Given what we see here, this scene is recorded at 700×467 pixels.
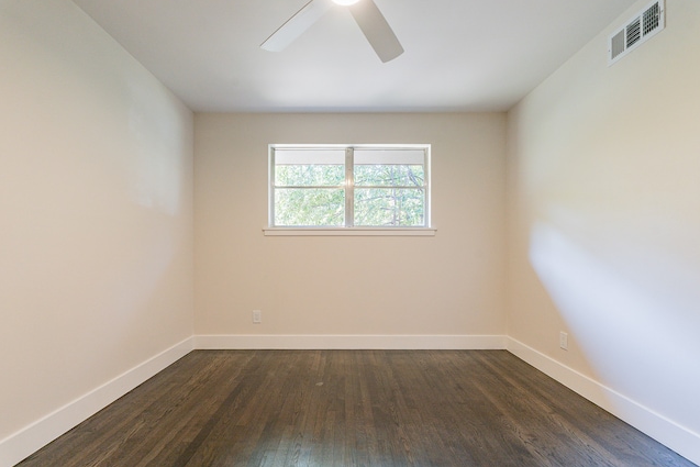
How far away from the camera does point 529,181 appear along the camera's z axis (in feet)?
10.2

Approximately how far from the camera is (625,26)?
2013mm

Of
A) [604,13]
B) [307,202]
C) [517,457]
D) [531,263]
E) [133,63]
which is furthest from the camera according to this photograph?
[307,202]

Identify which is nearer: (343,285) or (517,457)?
(517,457)

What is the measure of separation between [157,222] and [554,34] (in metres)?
3.27

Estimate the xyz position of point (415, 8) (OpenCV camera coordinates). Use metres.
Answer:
(0.38, -1.31, 1.95)

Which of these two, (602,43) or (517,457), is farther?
(602,43)

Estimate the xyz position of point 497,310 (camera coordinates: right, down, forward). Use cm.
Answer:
(153, 80, 350)

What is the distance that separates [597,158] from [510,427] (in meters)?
1.81

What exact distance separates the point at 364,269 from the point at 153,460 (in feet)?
7.55

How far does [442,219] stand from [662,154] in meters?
1.89

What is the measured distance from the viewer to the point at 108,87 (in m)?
2.24

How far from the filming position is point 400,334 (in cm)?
347

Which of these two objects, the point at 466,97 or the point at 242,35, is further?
the point at 466,97

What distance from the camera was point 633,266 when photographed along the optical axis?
1.97 m

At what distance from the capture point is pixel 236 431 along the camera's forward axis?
1.88 meters

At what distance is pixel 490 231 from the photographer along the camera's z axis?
353 centimetres

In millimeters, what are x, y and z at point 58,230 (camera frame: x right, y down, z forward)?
(-1591, -18, 1835)

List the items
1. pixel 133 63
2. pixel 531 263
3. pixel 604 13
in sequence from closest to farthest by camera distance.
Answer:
pixel 604 13, pixel 133 63, pixel 531 263

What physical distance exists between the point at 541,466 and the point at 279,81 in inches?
121

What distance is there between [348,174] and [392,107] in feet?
2.65

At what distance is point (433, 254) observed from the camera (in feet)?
11.5

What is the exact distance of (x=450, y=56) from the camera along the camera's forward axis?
246cm
